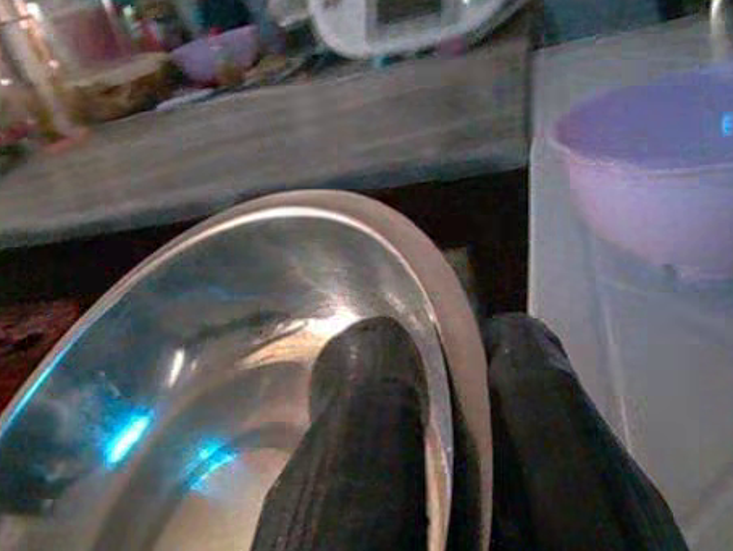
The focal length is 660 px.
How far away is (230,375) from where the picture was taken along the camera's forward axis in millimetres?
167

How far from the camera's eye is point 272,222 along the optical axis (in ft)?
0.472

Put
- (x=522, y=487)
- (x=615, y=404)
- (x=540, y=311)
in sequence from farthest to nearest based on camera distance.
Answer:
(x=540, y=311) > (x=615, y=404) > (x=522, y=487)

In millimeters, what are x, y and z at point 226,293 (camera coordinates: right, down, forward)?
(-35, 5, 164)

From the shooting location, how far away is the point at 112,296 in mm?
176

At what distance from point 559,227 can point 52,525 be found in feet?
0.832

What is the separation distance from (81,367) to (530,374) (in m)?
0.141

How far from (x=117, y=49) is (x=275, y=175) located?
0.626 meters

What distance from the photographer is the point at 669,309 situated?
0.790 ft

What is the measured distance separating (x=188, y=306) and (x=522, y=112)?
401 millimetres

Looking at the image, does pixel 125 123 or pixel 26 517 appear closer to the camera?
pixel 26 517

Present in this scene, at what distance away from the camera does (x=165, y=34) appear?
113.4 cm

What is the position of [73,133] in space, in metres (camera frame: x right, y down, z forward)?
(-0.417, -0.201, 0.953)

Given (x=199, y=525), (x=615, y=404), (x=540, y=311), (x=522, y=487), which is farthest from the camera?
(x=540, y=311)

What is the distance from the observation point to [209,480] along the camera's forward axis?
6.38 inches

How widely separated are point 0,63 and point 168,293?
0.896 meters

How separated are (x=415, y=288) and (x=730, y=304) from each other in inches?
7.16

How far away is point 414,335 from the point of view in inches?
3.87

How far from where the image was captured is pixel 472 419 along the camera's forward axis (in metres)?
0.077

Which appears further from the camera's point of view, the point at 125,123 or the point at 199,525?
the point at 125,123

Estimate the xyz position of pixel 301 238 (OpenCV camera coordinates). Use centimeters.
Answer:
(-1.4, -0.8, 14.0)

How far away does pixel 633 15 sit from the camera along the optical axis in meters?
0.907

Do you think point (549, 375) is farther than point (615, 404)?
No
